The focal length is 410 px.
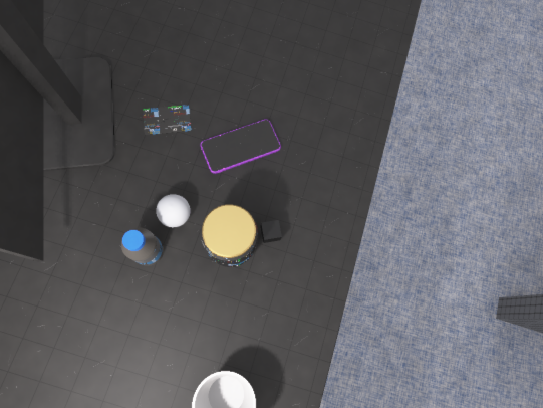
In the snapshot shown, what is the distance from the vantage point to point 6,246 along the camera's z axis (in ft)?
1.68

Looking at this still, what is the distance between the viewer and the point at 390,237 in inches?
68.16

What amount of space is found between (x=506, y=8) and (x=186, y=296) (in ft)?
7.43

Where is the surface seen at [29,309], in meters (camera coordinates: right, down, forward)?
(-0.396, 0.172, 0.678)

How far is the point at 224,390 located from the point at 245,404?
4.5cm

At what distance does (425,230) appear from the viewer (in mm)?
1750

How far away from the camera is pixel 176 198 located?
0.69 meters

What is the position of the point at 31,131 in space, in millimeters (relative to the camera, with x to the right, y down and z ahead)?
(-354, -107, 616)

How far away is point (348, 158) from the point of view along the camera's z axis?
2.584 feet

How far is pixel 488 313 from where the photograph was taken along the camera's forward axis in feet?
5.49

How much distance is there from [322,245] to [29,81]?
533mm

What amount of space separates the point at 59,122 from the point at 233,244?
412mm

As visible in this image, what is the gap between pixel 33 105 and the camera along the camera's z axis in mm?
633

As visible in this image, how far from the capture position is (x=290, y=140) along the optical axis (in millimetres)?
790

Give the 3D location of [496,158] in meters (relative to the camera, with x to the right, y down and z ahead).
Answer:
(1.033, -0.210, 1.866)

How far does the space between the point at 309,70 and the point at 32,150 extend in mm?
518

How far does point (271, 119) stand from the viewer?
2.621 feet

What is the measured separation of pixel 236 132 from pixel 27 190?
0.36 metres
